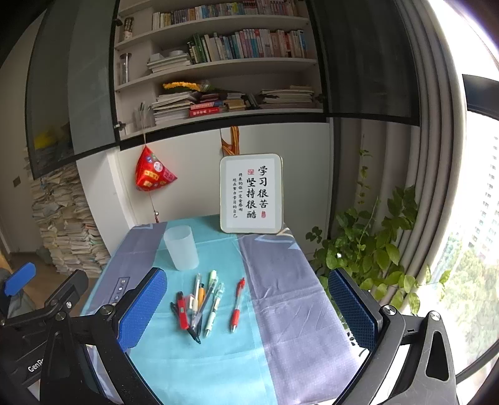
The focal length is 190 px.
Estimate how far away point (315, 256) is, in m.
0.746
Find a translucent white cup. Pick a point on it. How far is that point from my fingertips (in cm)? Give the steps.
Where the fingertips would meet: at (249, 265), depth ≈ 12.9 cm
Translucent white cup: at (181, 246), depth ≈ 41.7 cm
Forward = object depth - fingertip depth = 41.7 - 12.9 = 28.8 cm
Right of the fingertips ≈ -15.5 cm
Down from the fingertips ≈ 4.2 cm
Total distance = √(forward² + right² + down²) = √(28.8² + (-15.5)² + 4.2²) = 33.0 cm
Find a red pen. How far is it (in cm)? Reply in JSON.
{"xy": [234, 319], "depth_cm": 30.7}
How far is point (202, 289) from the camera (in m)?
0.381
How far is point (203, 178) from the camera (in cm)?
85.3
